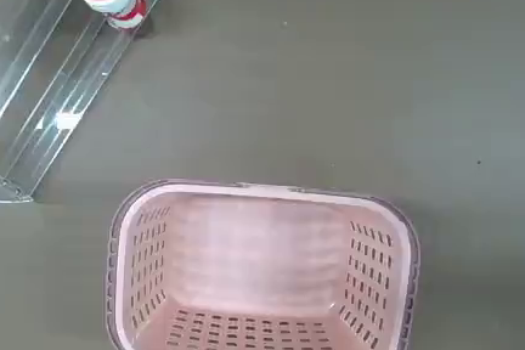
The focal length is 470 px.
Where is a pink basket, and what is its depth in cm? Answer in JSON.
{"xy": [247, 283], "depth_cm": 63.4}
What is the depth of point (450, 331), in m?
0.637
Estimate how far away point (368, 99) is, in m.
0.595
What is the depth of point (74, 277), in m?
0.648
